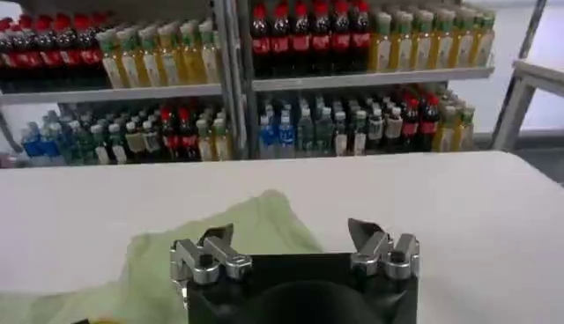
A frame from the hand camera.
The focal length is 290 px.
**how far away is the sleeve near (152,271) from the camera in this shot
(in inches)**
10.2 in.

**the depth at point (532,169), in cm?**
37.6 cm.

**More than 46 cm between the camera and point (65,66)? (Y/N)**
Y.

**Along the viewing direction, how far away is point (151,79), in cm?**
107.8 cm.

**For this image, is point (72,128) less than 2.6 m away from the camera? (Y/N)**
Y.

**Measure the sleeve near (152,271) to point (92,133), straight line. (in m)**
1.149 m.

